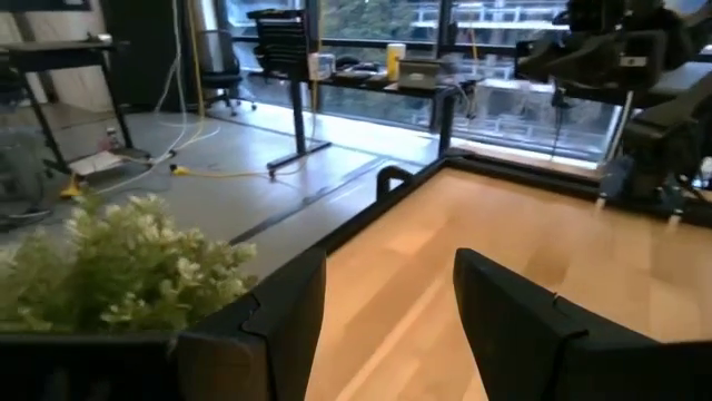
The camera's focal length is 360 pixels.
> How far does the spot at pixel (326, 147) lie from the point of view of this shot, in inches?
127.8 inches
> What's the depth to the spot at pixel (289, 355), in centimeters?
7.2 centimeters
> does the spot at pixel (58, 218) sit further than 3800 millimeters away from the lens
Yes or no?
no
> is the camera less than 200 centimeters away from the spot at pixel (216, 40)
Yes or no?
no
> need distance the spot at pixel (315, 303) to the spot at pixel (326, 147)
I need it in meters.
3.211 meters
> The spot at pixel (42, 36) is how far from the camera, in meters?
2.792 meters
